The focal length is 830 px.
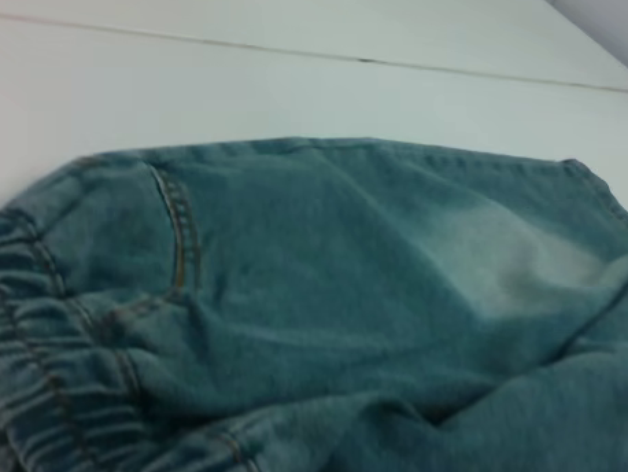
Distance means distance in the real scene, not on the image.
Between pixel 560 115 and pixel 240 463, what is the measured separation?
561 mm

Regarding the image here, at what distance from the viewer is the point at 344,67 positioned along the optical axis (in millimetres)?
567

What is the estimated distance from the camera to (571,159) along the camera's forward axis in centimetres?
61.4

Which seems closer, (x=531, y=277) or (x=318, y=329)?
(x=318, y=329)

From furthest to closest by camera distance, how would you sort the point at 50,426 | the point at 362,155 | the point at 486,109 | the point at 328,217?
1. the point at 486,109
2. the point at 362,155
3. the point at 328,217
4. the point at 50,426

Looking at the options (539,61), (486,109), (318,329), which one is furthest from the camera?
(539,61)

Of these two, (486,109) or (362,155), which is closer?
(362,155)

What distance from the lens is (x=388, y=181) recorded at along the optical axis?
45.3cm

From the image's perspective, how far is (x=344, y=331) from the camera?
0.328 m

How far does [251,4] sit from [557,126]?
270mm

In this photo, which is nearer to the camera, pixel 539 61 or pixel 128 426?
pixel 128 426

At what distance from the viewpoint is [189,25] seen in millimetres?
502

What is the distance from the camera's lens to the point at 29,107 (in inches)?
14.15

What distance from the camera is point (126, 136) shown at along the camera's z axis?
37.8cm

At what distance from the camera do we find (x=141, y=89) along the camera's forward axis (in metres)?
0.417

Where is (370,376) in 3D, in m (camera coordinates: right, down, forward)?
(0.021, 0.052, 0.305)

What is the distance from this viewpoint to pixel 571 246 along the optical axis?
0.506 m

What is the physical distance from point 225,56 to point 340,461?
29.9 cm

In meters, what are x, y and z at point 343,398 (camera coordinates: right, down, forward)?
(0.010, 0.053, 0.271)

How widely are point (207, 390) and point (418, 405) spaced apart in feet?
0.299

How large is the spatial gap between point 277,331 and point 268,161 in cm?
11.2

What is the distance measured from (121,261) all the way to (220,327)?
3.9cm

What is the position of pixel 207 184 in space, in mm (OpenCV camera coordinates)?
(-44, -21, 343)
